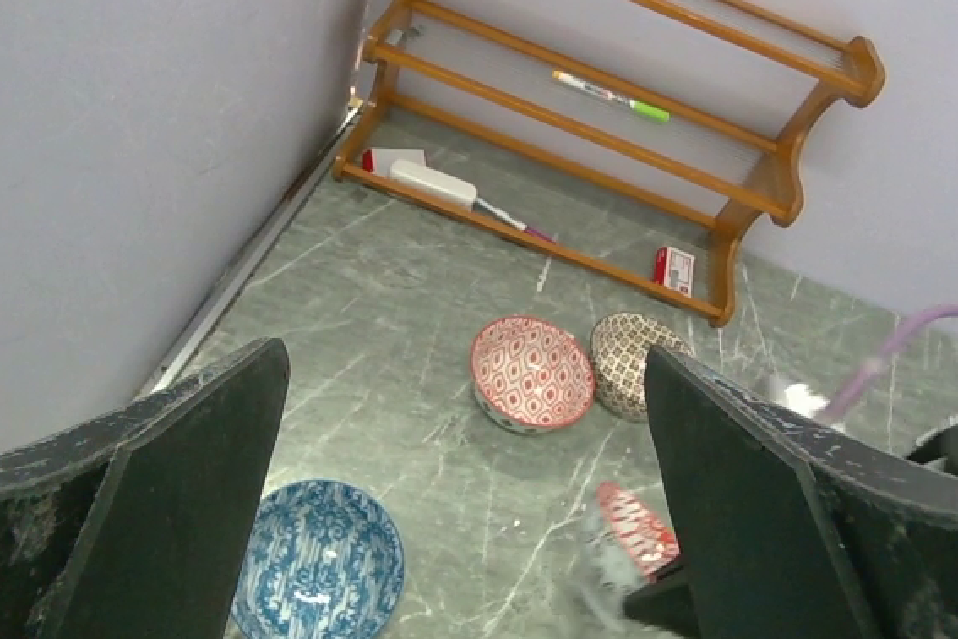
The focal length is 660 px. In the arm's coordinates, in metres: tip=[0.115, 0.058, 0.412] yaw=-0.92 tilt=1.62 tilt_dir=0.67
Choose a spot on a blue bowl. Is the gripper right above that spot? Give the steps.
Blue bowl: at (323, 565)
Going straight down, the gripper lands: below the picture
Error right in the picture ≈ 0.005 m
Error up in the picture ≈ 0.084 m
Picture right, in the arm's axes = (cos(yaw), sin(yaw)) = (cos(-0.92), sin(-0.92)) = (0.606, -0.796)
Picture up, in the arm's axes = (-sin(yaw), cos(yaw)) = (0.796, 0.606)
Move = error right × picture right + error up × picture up = 0.005 × (0.606, -0.796) + 0.084 × (0.796, 0.606) = (0.070, 0.047) m
New position = tip + move = (0.115, 0.058) + (0.070, 0.047) = (0.185, 0.105) m
Length of the move = √(0.070² + 0.047²) = 0.084 m
Lined up (within 0.02 m)? 0.084 ≥ 0.02, so no
